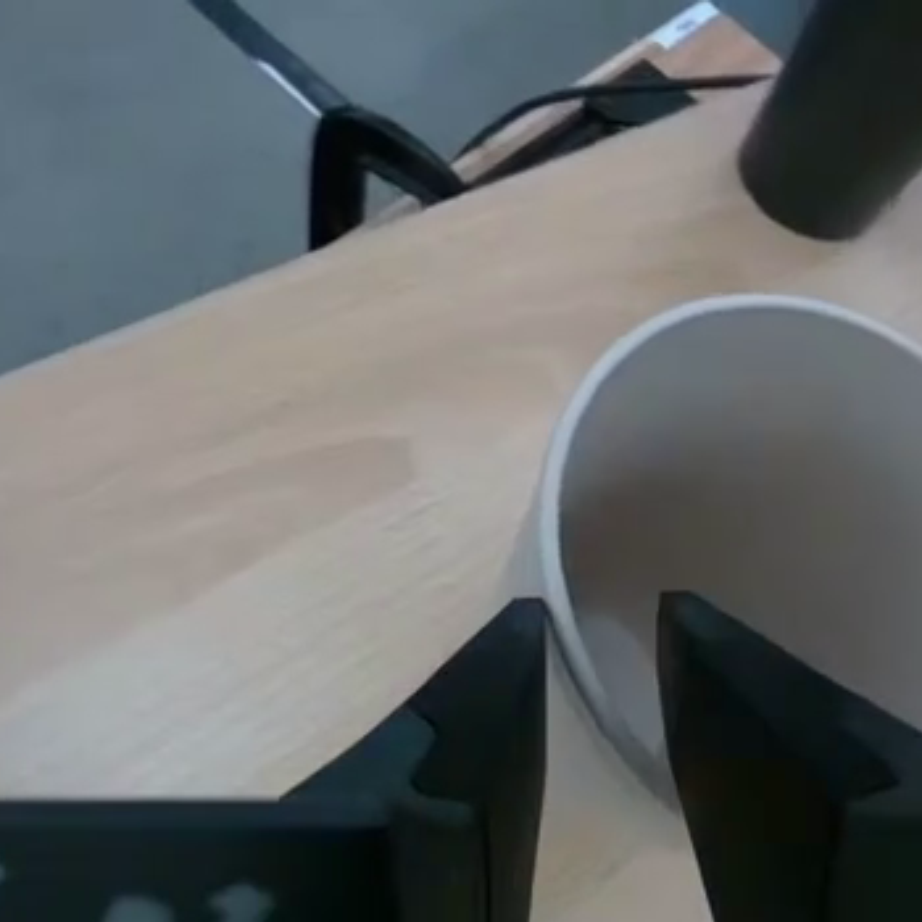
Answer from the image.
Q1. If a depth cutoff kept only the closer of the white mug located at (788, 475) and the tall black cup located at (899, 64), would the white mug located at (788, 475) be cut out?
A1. No

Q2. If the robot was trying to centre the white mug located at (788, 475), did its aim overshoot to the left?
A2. Yes

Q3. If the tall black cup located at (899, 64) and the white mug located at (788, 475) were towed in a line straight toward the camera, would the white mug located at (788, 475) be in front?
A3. Yes

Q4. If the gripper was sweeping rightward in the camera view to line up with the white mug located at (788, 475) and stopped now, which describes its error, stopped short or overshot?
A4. Stopped short

